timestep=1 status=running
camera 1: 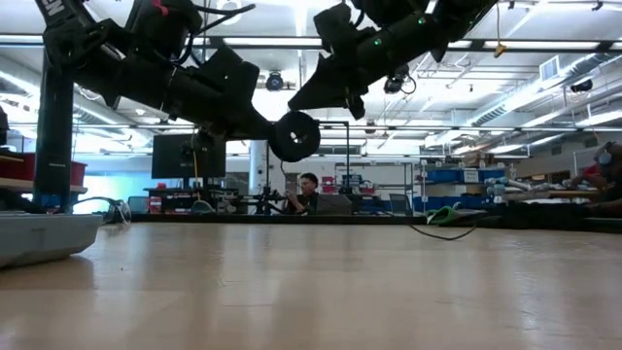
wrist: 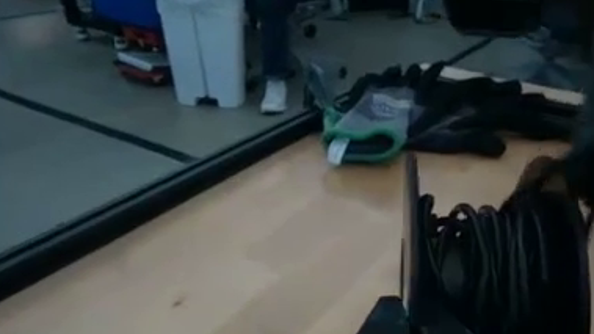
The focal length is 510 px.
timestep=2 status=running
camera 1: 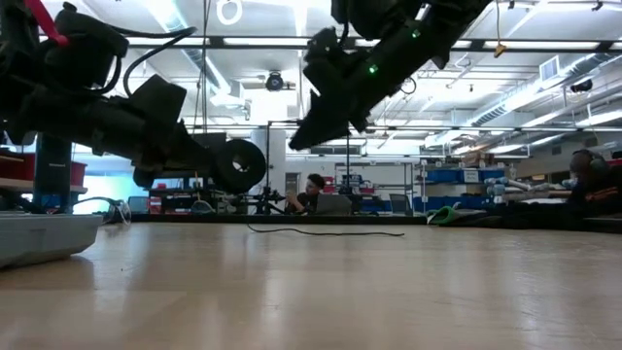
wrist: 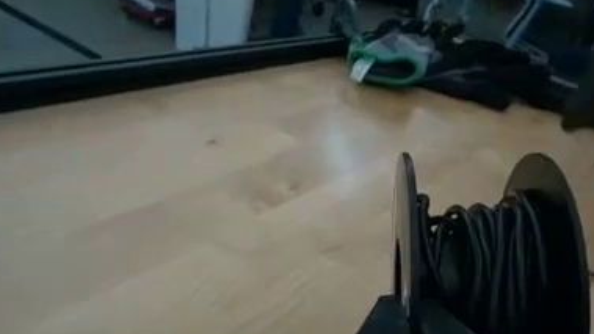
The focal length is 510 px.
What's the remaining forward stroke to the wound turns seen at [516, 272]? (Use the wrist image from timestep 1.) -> 1.8cm
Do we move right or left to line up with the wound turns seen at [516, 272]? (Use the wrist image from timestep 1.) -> right
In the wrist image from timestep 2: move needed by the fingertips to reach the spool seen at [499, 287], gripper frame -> right: 2.1cm; up: 0.3cm; forward: 1.2cm
